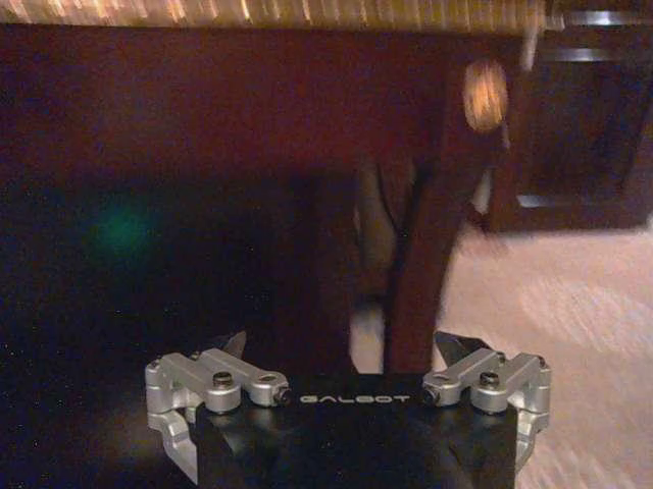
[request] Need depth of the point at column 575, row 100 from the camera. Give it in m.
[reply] 1.506 meters
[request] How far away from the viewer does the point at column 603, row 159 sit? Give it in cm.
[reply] 162.7 centimeters
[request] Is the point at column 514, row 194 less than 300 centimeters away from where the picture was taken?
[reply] Yep
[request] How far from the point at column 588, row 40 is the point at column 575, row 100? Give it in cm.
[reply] 20.3 centimeters
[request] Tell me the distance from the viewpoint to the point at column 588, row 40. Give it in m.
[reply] 1.421 meters
